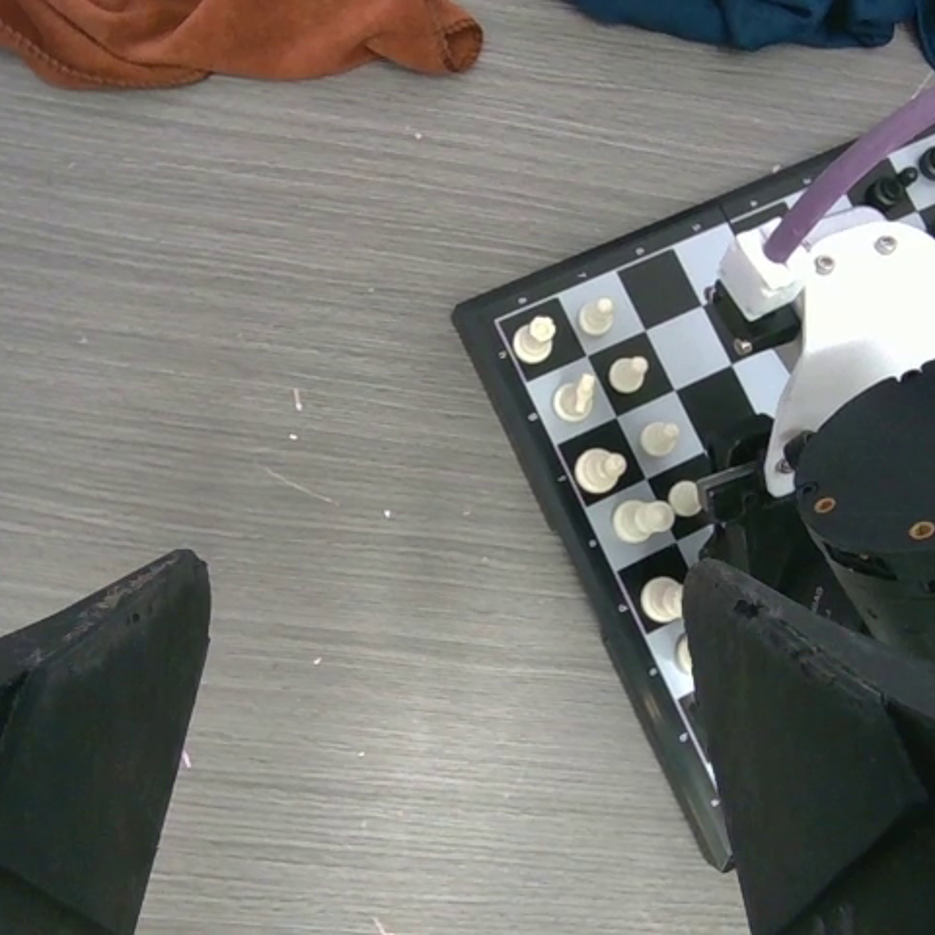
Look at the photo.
Say how far the tool tip is from the white pawn at (643, 517). Answer in a sentence.
From the fingertips, the distance to the white pawn at (643, 517) comes to 24.6 cm.
you're the gripper. is the board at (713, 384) less than 20 cm from your fingertips? Return a boolean.
false
